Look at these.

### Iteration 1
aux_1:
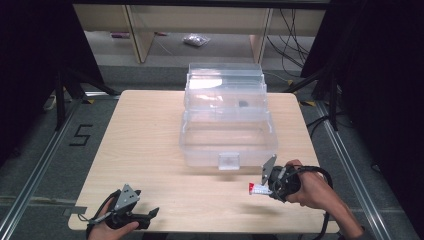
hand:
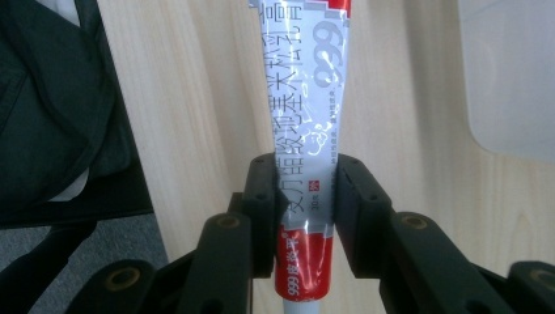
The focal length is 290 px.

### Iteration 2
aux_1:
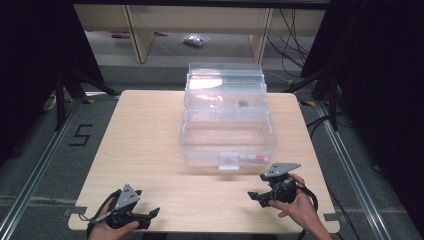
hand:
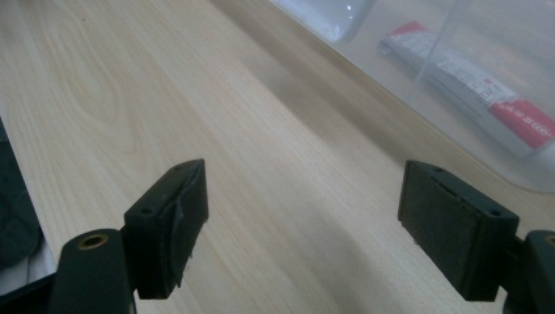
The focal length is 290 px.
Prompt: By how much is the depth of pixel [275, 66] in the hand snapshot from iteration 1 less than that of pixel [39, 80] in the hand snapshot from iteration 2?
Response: 5.2 in

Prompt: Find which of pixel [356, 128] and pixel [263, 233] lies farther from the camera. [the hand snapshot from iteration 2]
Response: pixel [356, 128]

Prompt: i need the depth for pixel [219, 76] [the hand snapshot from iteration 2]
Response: 7.8 in

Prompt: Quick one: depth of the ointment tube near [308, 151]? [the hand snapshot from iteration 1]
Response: 3.4 in

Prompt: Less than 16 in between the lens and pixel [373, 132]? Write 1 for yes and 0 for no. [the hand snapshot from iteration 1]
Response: 1

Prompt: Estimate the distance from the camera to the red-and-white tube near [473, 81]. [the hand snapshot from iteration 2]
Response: 6.2 in

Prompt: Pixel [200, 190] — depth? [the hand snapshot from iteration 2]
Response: 3.6 in

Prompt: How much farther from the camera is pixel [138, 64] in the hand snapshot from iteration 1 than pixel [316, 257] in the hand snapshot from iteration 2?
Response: 1.0 in

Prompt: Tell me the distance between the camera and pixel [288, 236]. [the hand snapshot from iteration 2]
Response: 5.7 in

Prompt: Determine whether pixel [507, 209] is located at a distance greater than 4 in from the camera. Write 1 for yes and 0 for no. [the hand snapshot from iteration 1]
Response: 1

